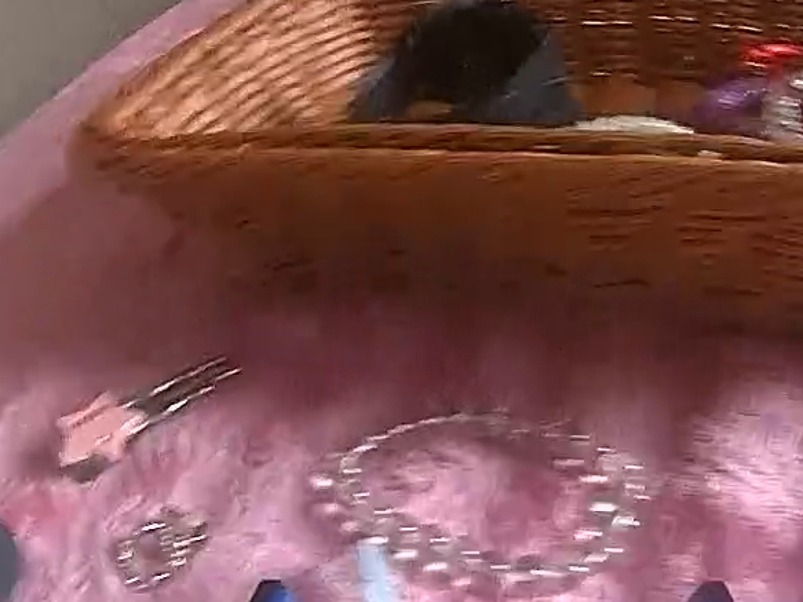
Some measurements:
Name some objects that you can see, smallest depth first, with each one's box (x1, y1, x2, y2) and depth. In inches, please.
- silver ring: [112, 508, 208, 591], 7.1 in
- pink star hair clip: [58, 358, 238, 482], 7.7 in

